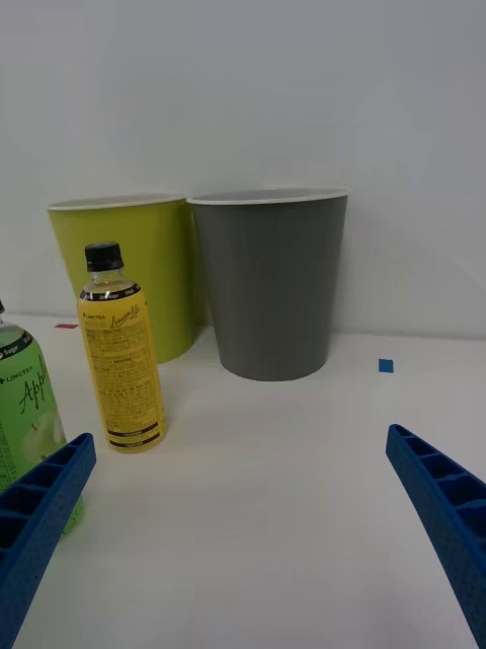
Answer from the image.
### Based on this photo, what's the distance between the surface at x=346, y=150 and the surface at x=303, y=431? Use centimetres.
38.6 centimetres

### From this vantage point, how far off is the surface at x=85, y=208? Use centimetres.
47.7 centimetres

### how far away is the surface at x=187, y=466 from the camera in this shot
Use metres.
0.380 metres

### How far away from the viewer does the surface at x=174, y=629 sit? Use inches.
9.7 inches

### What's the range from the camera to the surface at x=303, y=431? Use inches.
16.5 inches

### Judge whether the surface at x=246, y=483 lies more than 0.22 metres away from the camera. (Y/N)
Y

